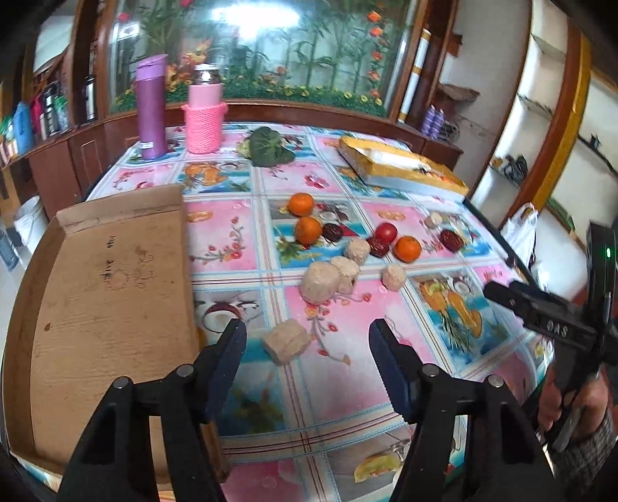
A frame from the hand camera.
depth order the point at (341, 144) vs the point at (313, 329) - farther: The point at (341, 144).
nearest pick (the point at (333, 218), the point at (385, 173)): The point at (333, 218).
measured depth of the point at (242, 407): 5.5 inches.
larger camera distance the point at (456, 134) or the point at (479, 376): The point at (456, 134).
